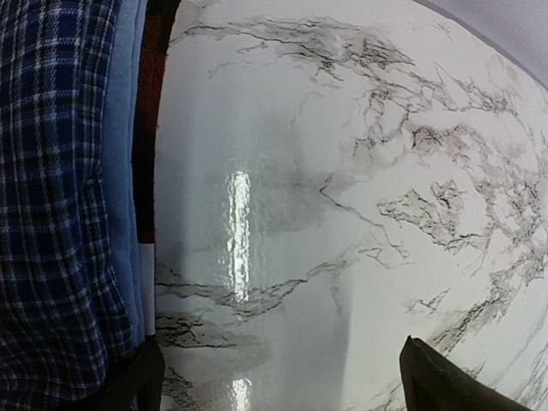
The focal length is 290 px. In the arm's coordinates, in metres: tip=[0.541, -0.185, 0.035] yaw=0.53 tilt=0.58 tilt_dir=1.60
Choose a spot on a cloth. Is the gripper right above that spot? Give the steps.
Cloth: pixel (65, 324)
Where the gripper would land: (264, 338)
Offset right in the picture ~ -0.062 m
Offset up in the picture ~ 0.025 m
Picture right, in the arm's axes = (cos(yaw), sin(yaw)) = (cos(0.53), sin(0.53)) = (0.863, 0.506)
Picture up, in the arm's axes = (-sin(yaw), cos(yaw)) = (-0.506, 0.863)
Move = offset right * picture right + offset up * picture up = -0.062 * (0.863, 0.506) + 0.025 * (-0.506, 0.863) = (-0.066, -0.010) m
New position = tip + move = (0.541, -0.185) + (-0.066, -0.010) = (0.475, -0.195) m
Length of the move = sqrt((-0.066)**2 + (-0.010)**2) = 0.067 m
Lined up (within 0.02 m)? 0.067 >= 0.02, so no
